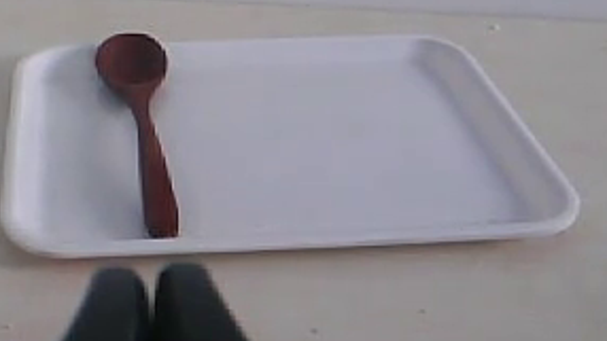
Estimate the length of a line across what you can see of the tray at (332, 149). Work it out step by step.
Real size: about 26.6 cm
Edge pixels: (5, 146), (540, 146)
Size in pixels = 540 - 5 = 535 px
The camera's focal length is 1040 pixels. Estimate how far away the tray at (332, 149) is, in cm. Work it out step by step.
Depth = focal length * real size / size in pixels = 1040 * 26.6 / 535 = 51.7 cm
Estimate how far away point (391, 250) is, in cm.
46.3
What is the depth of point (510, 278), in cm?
44.8
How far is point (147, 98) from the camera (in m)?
0.563
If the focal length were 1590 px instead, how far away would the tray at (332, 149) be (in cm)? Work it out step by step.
Depth = focal length * real size / size in pixels = 1590 * 26.6 / 535 = 79.1 cm
